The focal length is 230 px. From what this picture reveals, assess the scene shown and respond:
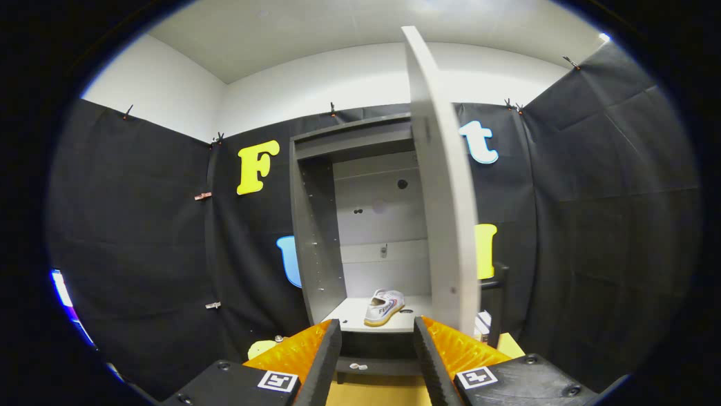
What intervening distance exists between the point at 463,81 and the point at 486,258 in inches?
44.11

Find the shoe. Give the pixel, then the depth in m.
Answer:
(383,307), 0.564 m

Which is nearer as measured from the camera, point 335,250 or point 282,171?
point 335,250

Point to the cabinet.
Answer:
(315, 243)

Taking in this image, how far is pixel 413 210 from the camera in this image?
2.542 ft

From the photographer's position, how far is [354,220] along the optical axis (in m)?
0.83

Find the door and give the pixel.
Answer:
(444, 193)

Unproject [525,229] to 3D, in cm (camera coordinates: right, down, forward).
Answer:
(80.7, 13.0, 89.4)

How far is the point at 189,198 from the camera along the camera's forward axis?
0.92 m

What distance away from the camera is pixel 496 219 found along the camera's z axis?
94.6cm

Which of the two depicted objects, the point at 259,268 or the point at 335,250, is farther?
the point at 259,268

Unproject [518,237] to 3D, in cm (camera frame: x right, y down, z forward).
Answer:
(76.9, 17.4, 90.1)

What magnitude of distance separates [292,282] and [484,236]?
36.78 inches

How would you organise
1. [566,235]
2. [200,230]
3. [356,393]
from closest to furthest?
[356,393] < [566,235] < [200,230]

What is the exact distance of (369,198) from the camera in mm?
823

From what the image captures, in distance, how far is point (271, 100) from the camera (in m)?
1.20

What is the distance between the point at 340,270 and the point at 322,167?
16.61 inches

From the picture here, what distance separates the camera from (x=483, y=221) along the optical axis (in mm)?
961

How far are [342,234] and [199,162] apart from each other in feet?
3.13

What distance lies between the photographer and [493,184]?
0.97 meters
